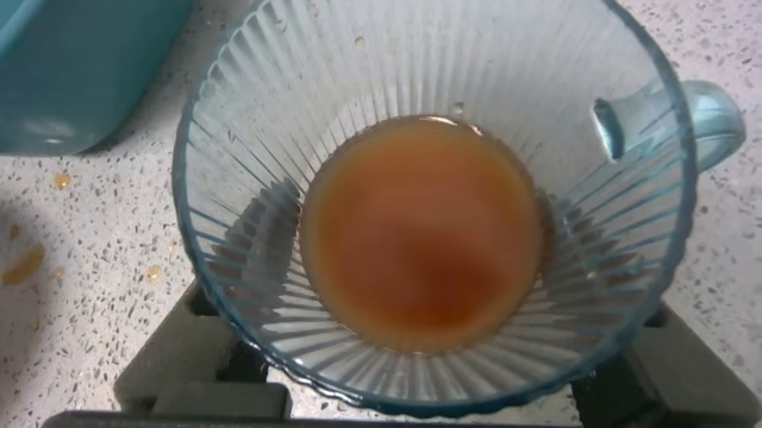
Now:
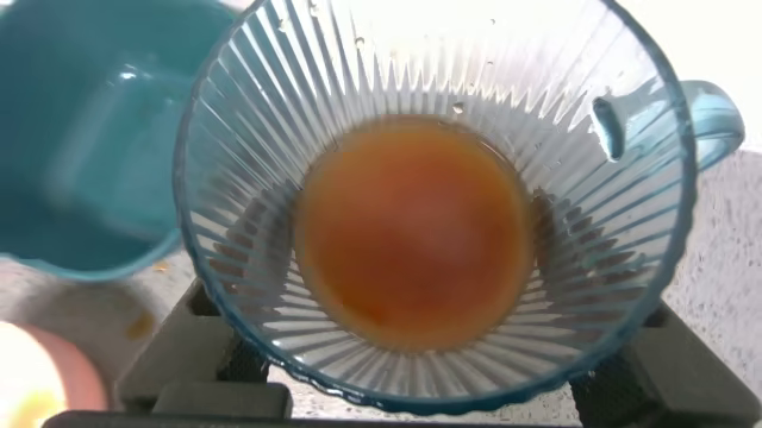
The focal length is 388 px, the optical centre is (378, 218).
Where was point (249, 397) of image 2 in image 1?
on the gripper
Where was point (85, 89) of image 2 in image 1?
out of view
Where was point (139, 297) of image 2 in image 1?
[26, 224]
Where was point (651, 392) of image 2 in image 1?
on the gripper
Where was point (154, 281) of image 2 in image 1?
[49, 200]
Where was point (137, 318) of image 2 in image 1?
[19, 253]
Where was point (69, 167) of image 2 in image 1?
out of view
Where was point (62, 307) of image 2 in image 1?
out of view
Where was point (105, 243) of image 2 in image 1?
out of view
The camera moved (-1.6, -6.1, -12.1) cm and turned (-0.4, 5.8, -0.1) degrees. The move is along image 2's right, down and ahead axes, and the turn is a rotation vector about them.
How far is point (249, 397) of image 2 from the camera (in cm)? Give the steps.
In image 1: it moves with the camera, so can't triangulate
Depth by eye ≈ 6.5 cm
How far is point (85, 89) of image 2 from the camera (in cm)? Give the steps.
In image 1: out of view, so can't triangulate
Depth by eye ≈ 33.8 cm
